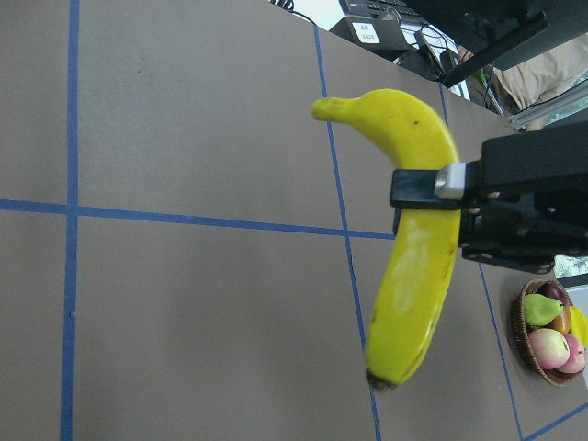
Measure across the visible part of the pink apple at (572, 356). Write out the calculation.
True span ≈ 7.9 cm
Endpoints: (570, 372), (576, 337)
Apparent span = √((576 - 570)² + (372 - 337)²) = 36 px
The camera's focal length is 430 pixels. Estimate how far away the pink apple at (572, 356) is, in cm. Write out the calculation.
Depth = focal length × true span / apparent span = 430 × 7.9 / 36 = 94.4 cm
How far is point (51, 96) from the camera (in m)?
0.446
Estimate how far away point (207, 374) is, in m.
0.467
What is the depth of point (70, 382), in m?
0.384
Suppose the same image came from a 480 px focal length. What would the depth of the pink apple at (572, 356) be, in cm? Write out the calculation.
Depth = focal length × true span / apparent span = 480 × 7.9 / 36 = 105.3 cm
